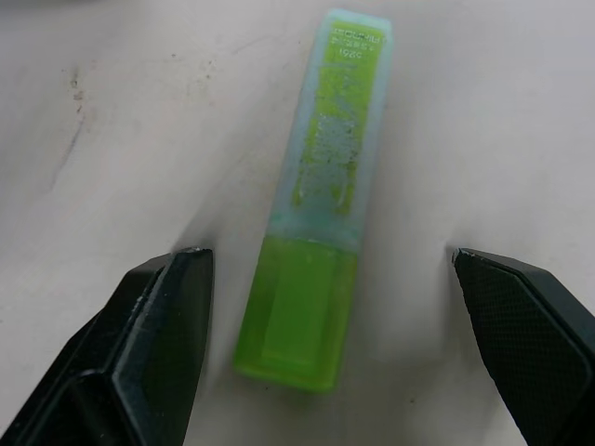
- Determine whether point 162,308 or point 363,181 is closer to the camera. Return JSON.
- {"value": "point 162,308"}
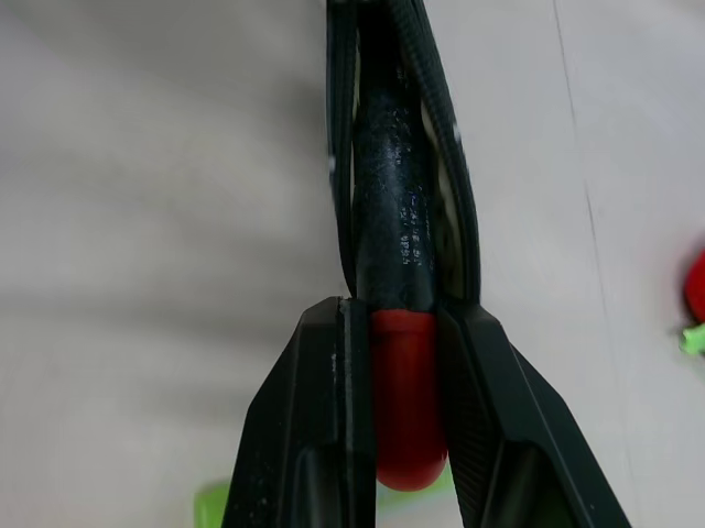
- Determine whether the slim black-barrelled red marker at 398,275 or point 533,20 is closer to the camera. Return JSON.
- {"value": "slim black-barrelled red marker at 398,275"}
